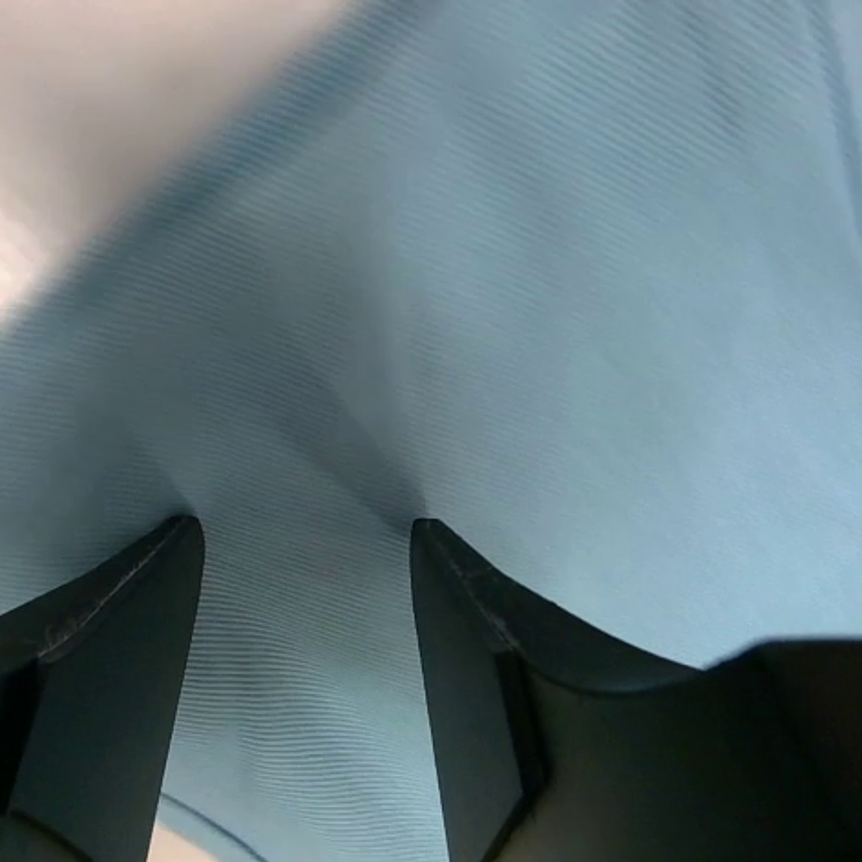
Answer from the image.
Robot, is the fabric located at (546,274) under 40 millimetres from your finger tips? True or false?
false
